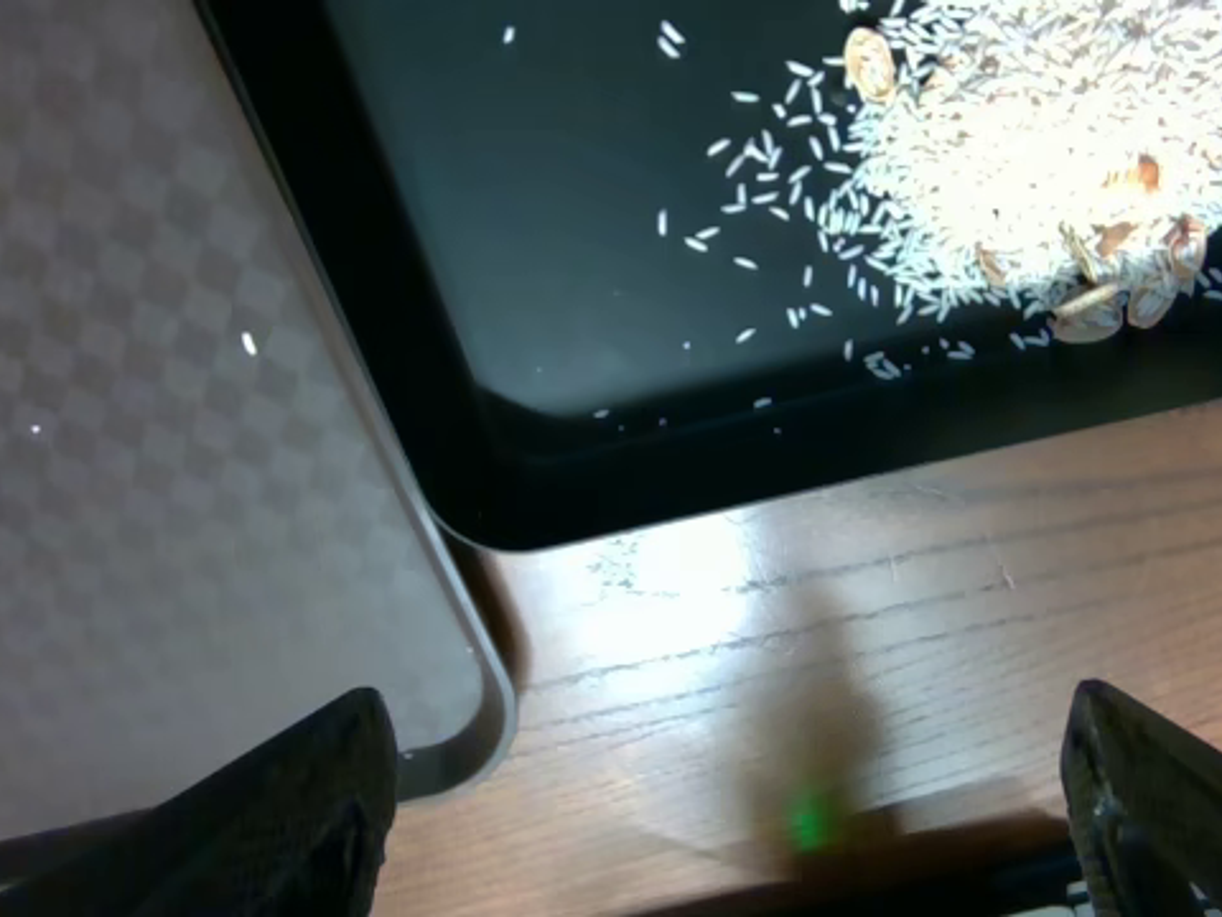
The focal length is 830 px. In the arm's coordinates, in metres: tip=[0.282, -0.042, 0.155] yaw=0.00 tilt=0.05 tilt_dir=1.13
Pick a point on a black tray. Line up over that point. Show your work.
Black tray: pixel (525, 304)
Going straight down, the gripper lands at: (704, 362)
Error right in the image ≈ -0.053 m
Error up in the image ≈ 0.017 m
Image right, in the arm's axes = (cos(yaw), sin(yaw)) = (cos(0.00), sin(0.00)) = (1.000, 0.000)
Image up, in the arm's axes = (-sin(yaw), cos(yaw)) = (0.000, 1.000)
Move = error right × image right + error up × image up = -0.053 × (1.000, 0.000) + 0.017 × (0.000, 1.000) = (-0.053, 0.017) m
Target = tip + move = (0.282, -0.042) + (-0.053, 0.017) = (0.229, -0.025) m
Distance to move = √((-0.053)² + 0.017²) = 0.056 m
Lined up before the move (within 0.02 m)? 0.056 ≥ 0.02, so no
